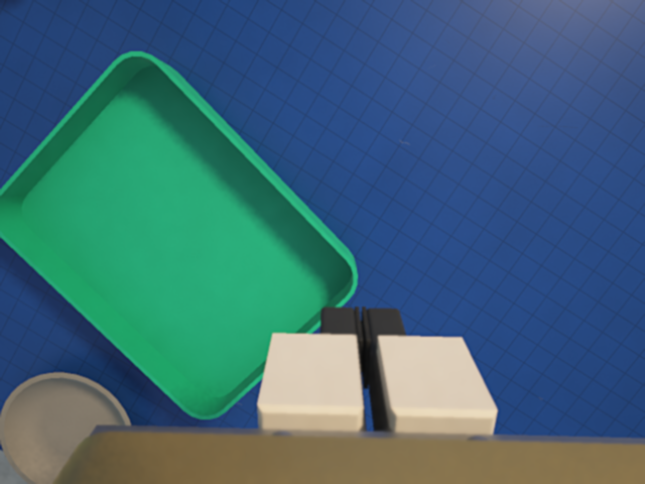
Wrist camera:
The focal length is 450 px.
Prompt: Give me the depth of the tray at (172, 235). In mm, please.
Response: The camera is 241 millimeters from the tray at (172, 235).

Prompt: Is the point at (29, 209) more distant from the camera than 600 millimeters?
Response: No.

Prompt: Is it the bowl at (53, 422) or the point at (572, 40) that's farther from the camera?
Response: The bowl at (53, 422) is deeper.

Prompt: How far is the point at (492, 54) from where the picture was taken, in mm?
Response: Close to 223 millimeters.

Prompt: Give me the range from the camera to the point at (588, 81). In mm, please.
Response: It's 223 millimeters away.

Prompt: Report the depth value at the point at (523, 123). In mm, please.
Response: I'd estimate 227 millimeters.

